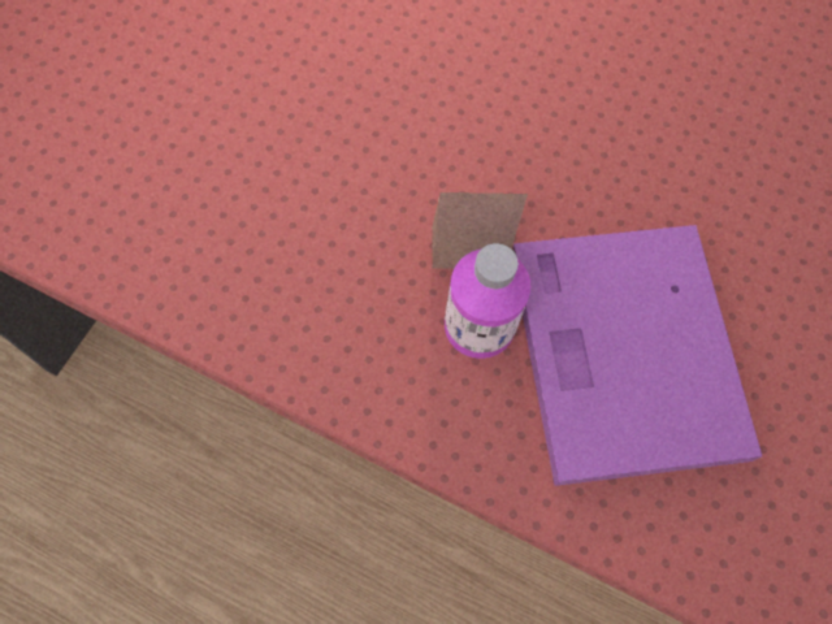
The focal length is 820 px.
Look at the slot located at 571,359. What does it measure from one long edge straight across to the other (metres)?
0.028
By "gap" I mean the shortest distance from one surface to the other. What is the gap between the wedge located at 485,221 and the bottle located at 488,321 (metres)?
0.022
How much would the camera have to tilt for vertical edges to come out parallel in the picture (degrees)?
68
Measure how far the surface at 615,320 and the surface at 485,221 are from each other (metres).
0.144
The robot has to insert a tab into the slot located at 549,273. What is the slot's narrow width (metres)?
0.015
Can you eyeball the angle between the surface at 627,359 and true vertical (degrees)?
90
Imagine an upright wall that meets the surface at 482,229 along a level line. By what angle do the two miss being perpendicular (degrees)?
90
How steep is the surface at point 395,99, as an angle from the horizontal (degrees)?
0
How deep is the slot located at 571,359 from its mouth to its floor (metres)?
0.008
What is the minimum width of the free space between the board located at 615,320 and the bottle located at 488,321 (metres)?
0.008
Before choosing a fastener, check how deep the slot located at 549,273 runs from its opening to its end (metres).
0.007
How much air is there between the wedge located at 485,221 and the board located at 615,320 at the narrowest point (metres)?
0.006
